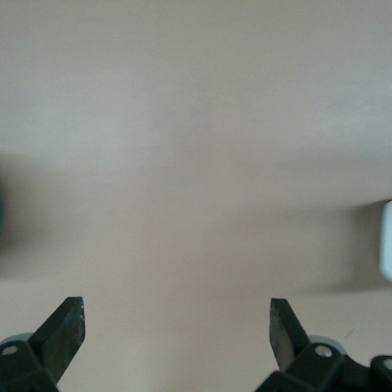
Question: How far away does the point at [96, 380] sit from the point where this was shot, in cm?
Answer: Around 62.6cm.

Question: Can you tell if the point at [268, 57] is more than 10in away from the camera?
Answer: Yes.

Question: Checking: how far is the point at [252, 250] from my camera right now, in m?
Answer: It's roughly 0.579m from the lens.

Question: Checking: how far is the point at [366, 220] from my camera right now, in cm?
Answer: The depth is 56.8cm.

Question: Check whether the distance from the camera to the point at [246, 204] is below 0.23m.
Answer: No.

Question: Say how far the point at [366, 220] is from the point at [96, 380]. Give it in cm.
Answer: approx 60.5cm

